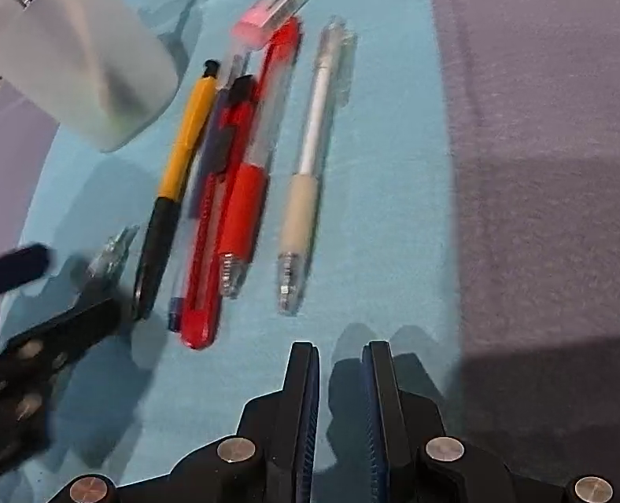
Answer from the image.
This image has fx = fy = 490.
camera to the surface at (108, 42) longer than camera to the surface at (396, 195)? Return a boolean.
true
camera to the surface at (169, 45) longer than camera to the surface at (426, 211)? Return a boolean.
true
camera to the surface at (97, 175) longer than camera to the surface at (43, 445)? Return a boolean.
true
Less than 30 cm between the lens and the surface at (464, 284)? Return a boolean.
true
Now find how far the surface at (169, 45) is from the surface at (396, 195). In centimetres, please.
19.0 cm
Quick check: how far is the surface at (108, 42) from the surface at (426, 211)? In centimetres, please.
16.7 cm
